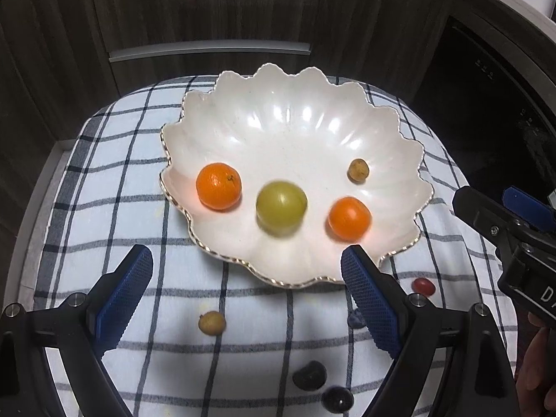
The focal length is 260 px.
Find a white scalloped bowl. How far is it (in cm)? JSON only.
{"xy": [274, 124], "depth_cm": 33.8}
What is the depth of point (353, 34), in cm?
59.7
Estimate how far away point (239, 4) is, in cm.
53.6
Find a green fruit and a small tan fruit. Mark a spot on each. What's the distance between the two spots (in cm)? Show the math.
Green fruit: pixel (281, 201), depth ≈ 21.8 cm
Small tan fruit: pixel (211, 323), depth ≈ 18.5 cm
Difference in the image plane ≈ 11.6 cm
Depth difference = 21.8 - 18.5 = 3.3 cm
Straight-line distance = sqrt(difference in the image plane^2 + depth difference^2) = sqrt(11.6^2 + 3.3^2) = 12.1 cm
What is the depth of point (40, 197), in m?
0.756
